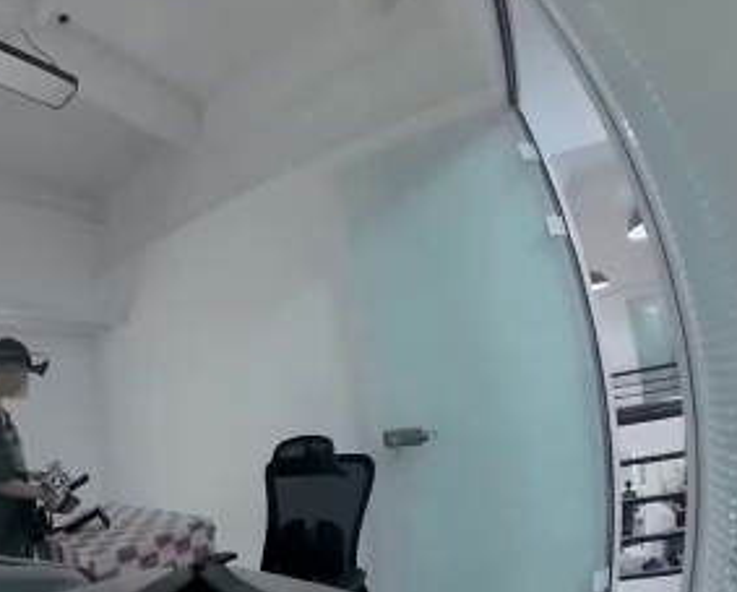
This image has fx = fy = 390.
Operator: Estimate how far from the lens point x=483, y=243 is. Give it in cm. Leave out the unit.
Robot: 190.3
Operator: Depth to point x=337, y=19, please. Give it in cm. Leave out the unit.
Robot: 252.0
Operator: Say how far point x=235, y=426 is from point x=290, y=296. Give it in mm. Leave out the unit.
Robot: 835
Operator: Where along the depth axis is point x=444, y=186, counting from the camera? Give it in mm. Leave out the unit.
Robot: 2014
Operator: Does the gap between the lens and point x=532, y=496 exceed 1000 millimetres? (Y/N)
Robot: Y
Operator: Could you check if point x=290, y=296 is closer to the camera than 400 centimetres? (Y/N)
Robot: Y
